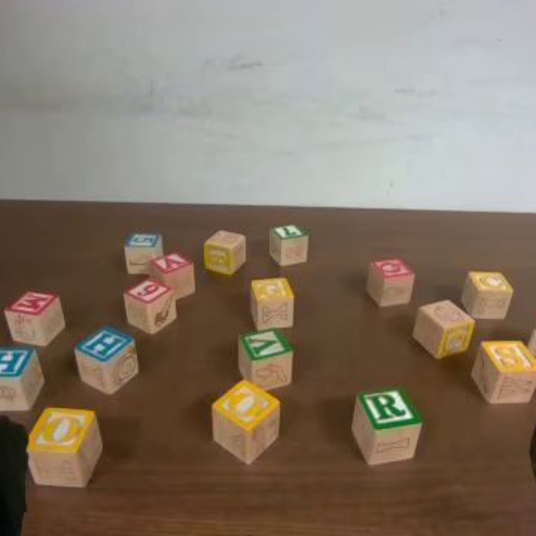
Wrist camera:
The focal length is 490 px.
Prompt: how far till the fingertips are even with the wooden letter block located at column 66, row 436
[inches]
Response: 5.1 inches.

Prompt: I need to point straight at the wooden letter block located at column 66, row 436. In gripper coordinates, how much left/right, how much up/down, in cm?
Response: Left: 10.9 centimeters, then down: 13.0 centimeters.

